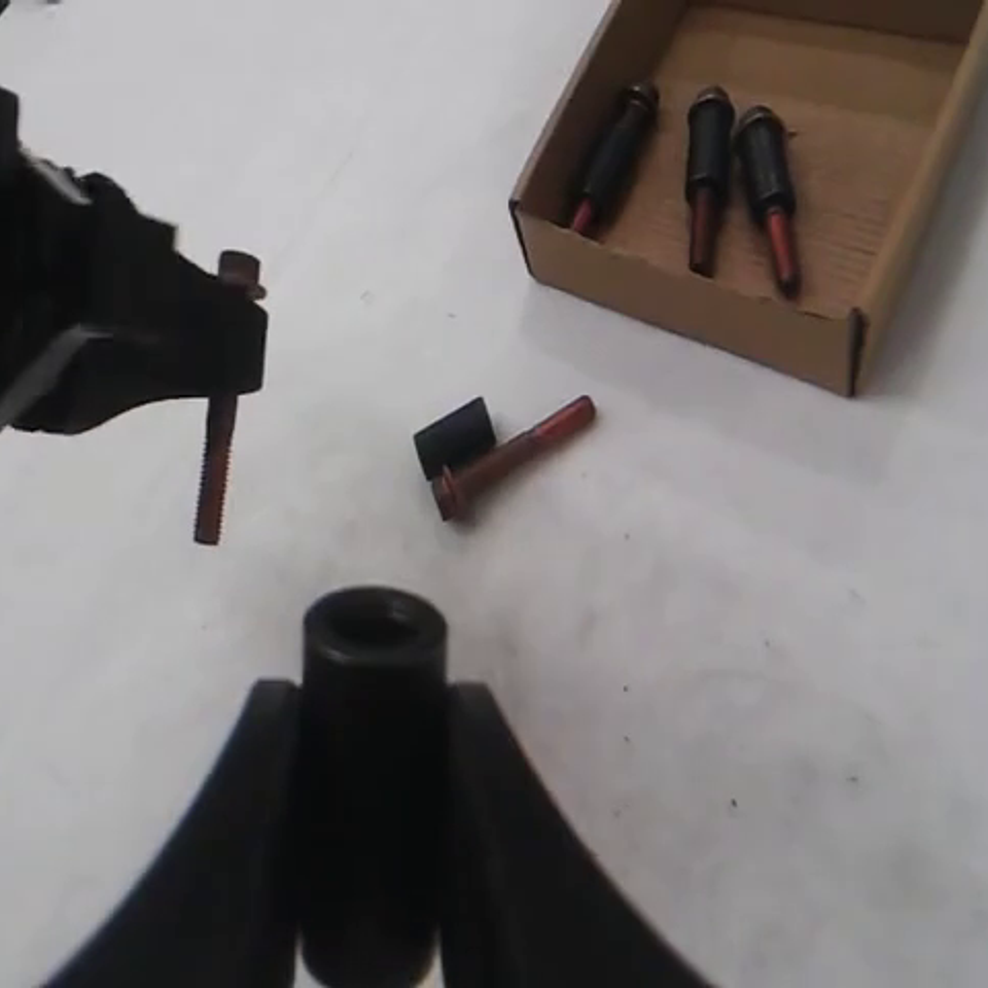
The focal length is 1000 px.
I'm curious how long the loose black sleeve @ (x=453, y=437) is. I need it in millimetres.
31
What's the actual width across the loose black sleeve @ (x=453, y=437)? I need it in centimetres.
1.9
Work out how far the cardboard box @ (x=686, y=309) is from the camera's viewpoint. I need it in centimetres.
35.6
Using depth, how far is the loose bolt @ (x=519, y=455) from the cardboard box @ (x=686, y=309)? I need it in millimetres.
78
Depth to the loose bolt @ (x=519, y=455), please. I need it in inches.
14.5
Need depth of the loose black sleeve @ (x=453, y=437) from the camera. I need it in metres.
0.371
